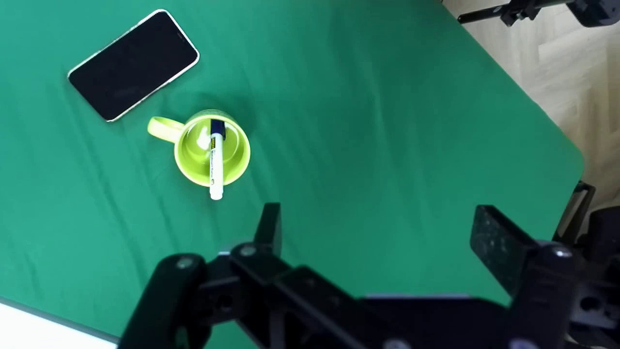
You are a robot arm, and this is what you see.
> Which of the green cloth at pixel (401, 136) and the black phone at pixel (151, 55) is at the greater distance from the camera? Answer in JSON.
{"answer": "green cloth"}
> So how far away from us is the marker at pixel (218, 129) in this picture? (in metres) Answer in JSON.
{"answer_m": 0.461}
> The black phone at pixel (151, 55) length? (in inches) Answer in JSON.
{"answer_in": 5.8}
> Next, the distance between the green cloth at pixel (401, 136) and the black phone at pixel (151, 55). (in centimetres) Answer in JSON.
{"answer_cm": 38.4}
